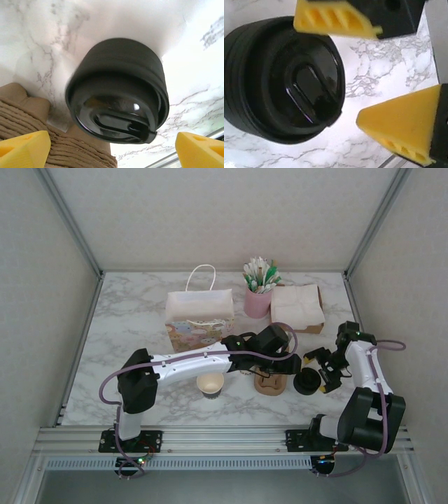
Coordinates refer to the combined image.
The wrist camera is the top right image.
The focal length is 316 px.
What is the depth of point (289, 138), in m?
0.220
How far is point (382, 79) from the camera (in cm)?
35.5
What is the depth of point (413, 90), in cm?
39.7
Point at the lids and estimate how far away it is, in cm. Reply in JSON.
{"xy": [278, 80], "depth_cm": 19.7}
